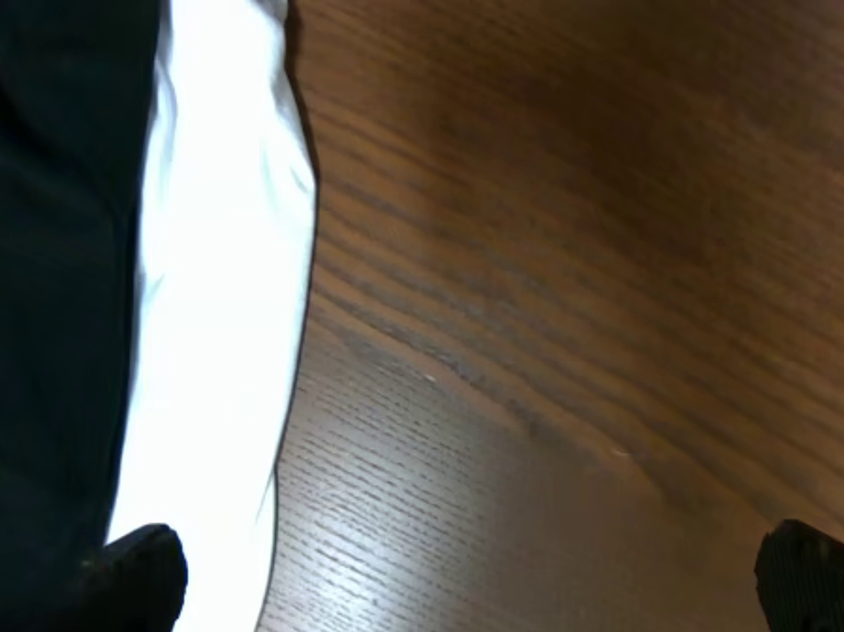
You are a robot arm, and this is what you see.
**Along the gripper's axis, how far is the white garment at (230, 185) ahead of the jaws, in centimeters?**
About 14.9 centimeters, forward only.

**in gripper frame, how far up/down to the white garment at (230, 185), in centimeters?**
Go 2.6 centimeters up.

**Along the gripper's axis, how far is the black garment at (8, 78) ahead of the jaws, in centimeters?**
Roughly 14.9 centimeters ahead of the tips.

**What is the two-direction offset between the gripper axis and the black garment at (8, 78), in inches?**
It's 6.1 inches left and 2.4 inches up.

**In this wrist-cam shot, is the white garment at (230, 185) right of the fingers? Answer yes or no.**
No.

